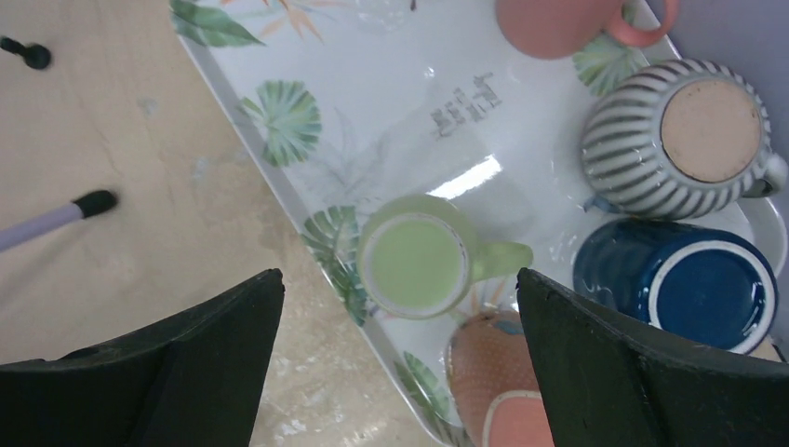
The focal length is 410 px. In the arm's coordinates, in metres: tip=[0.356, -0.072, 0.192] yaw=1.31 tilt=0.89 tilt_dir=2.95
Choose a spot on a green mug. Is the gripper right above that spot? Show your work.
Green mug: pixel (414, 265)
Where the gripper would land: (408, 288)
Gap right in the picture ≈ 0.003 m
Gap up in the picture ≈ 0.012 m
Picture right, in the arm's axes = (cos(yaw), sin(yaw)) = (cos(1.31), sin(1.31)) = (0.258, 0.966)
Picture up, in the arm's axes = (-sin(yaw), cos(yaw)) = (-0.966, 0.258)
Move = gap right · picture right + gap up · picture up = 0.003 · (0.258, 0.966) + 0.012 · (-0.966, 0.258) = (-0.011, 0.006) m
New position = tip + move = (0.356, -0.072) + (-0.011, 0.006) = (0.345, -0.066) m
Length of the move = √((-0.011)² + 0.006²) = 0.013 m
Lined up (within 0.02 m)? 0.013 < 0.02, so yes
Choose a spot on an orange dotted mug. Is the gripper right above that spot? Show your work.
Orange dotted mug: pixel (498, 372)
Where the gripper would land: (408, 288)
Gap right in the picture ≈ 0.049 m
Gap up in the picture ≈ -0.049 m
Picture right, in the arm's axes = (cos(yaw), sin(yaw)) = (cos(1.31), sin(1.31)) = (0.258, 0.966)
Picture up, in the arm's axes = (-sin(yaw), cos(yaw)) = (-0.966, 0.258)
Move = gap right · picture right + gap up · picture up = 0.049 · (0.258, 0.966) + (-0.049) · (-0.966, 0.258) = (0.060, 0.035) m
New position = tip + move = (0.356, -0.072) + (0.060, 0.035) = (0.416, -0.037) m
Length of the move = √(0.060² + 0.035²) = 0.069 m
Lined up (within 0.02 m)? 0.069 ≥ 0.02, so no
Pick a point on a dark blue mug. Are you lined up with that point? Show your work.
Dark blue mug: pixel (688, 284)
Where the gripper would land: (408, 288)
Gap right in the picture ≈ 0.156 m
Gap up in the picture ≈ 0.001 m
Picture right, in the arm's axes = (cos(yaw), sin(yaw)) = (cos(1.31), sin(1.31)) = (0.258, 0.966)
Picture up, in the arm's axes = (-sin(yaw), cos(yaw)) = (-0.966, 0.258)
Move = gap right · picture right + gap up · picture up = 0.156 · (0.258, 0.966) + 0.001 · (-0.966, 0.258) = (0.039, 0.151) m
New position = tip + move = (0.356, -0.072) + (0.039, 0.151) = (0.395, 0.079) m
Length of the move = √(0.039² + 0.151²) = 0.156 m
Lined up (within 0.02 m)? 0.156 ≥ 0.02, so no
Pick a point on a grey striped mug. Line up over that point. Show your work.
Grey striped mug: pixel (684, 135)
Where the gripper would land: (408, 288)
Gap right in the picture ≈ 0.156 m
Gap up in the picture ≈ 0.085 m
Picture right, in the arm's axes = (cos(yaw), sin(yaw)) = (cos(1.31), sin(1.31)) = (0.258, 0.966)
Picture up, in the arm's axes = (-sin(yaw), cos(yaw)) = (-0.966, 0.258)
Move = gap right · picture right + gap up · picture up = 0.156 · (0.258, 0.966) + 0.085 · (-0.966, 0.258) = (-0.042, 0.173) m
New position = tip + move = (0.356, -0.072) + (-0.042, 0.173) = (0.314, 0.101) m
Length of the move = √((-0.042)² + 0.173²) = 0.178 m
Lined up before moving (within 0.02 m)? 0.178 ≥ 0.02, so no
